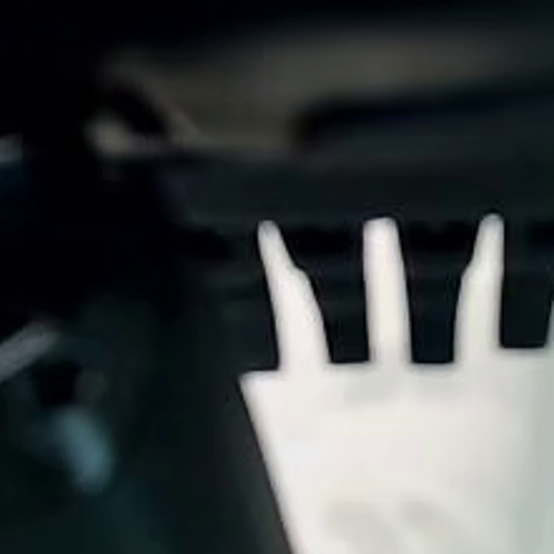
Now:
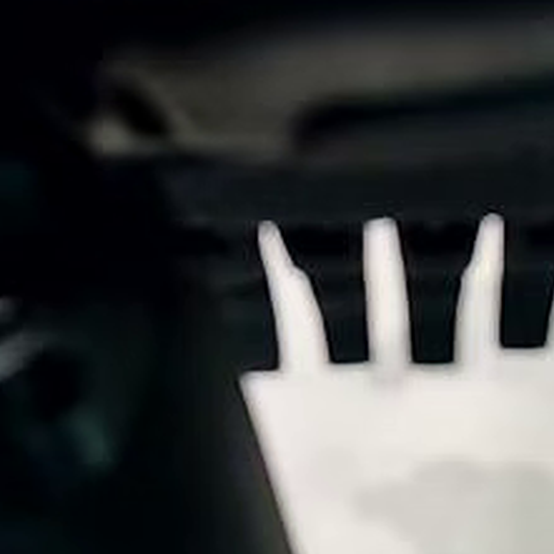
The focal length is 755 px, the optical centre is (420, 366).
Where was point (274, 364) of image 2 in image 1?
on the gripper
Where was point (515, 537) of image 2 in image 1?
out of view
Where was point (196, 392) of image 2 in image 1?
on the gripper
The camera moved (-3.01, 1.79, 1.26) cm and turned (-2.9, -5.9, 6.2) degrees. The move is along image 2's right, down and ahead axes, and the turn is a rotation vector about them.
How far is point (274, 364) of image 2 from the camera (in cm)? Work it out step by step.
Same point in image 1: it moves with the camera, so can't triangulate
Depth ≈ 12.7 cm
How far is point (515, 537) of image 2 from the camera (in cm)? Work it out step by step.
Same point in image 1: out of view, so can't triangulate
Depth ≈ 25.0 cm
